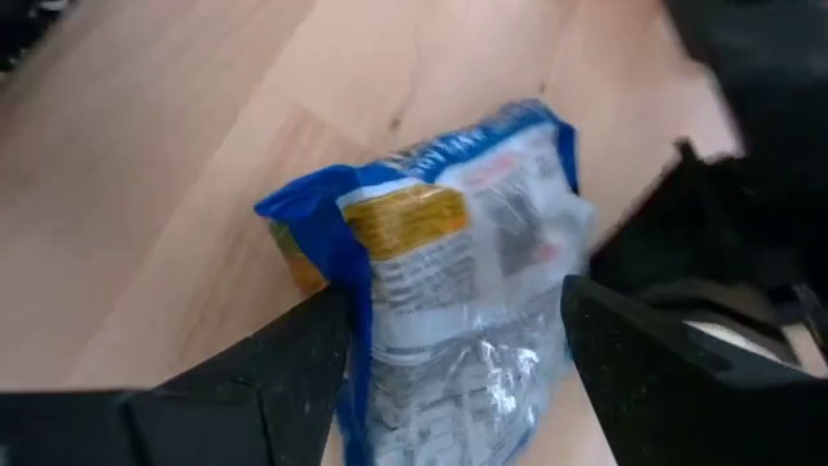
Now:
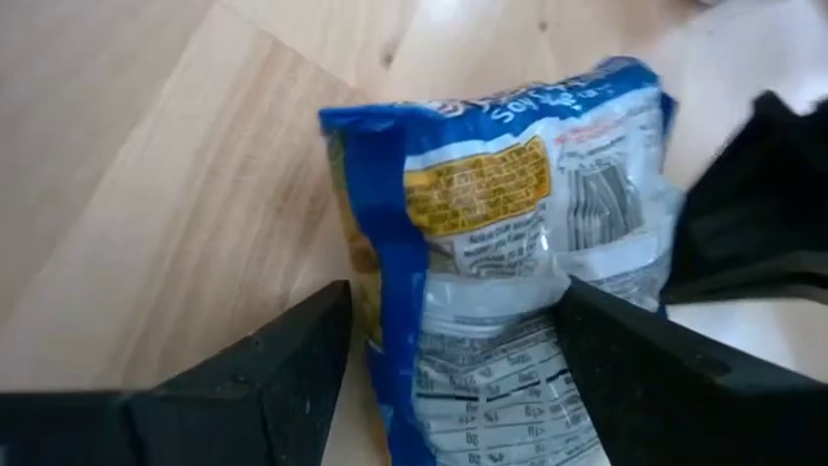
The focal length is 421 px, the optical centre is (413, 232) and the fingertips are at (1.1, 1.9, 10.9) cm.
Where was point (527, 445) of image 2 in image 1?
[454, 452]
